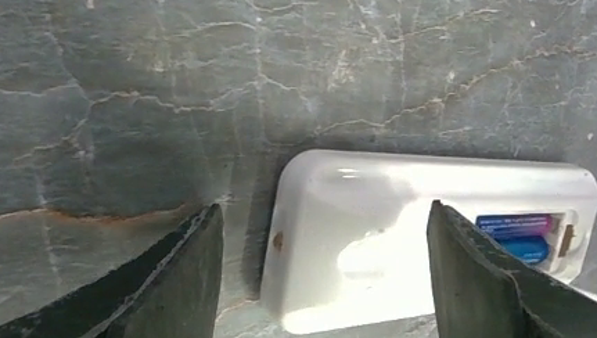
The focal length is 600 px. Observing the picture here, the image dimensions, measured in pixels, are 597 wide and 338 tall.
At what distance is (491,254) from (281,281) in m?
0.062

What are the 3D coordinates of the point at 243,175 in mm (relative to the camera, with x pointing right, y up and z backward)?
(-14, -1, -155)

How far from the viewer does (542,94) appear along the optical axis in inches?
8.18

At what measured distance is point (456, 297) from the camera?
0.375 feet

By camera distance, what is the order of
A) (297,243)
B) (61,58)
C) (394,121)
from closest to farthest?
1. (61,58)
2. (297,243)
3. (394,121)

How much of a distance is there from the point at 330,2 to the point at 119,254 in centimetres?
8.1

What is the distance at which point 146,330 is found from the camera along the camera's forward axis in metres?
0.088

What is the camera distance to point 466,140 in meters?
0.194

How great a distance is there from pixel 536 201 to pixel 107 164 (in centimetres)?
13.2

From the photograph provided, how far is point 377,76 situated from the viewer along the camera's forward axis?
0.549 ft

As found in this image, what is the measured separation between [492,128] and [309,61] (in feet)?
0.256

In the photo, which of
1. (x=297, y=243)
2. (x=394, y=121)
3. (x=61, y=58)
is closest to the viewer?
(x=61, y=58)

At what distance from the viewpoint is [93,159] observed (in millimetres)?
134

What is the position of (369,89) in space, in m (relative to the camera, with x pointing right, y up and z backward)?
(0.020, 0.023, -0.167)

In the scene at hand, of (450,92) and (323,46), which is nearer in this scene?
(323,46)

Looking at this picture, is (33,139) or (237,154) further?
(237,154)

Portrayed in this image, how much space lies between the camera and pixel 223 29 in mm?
140

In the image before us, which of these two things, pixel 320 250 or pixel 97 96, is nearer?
pixel 97 96

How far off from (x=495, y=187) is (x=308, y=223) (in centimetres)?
6.5

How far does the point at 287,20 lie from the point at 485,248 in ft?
0.243

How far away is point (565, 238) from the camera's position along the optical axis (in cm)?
20.4

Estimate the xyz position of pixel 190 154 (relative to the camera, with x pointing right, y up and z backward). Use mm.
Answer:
(-26, 4, -145)

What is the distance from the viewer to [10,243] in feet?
0.427
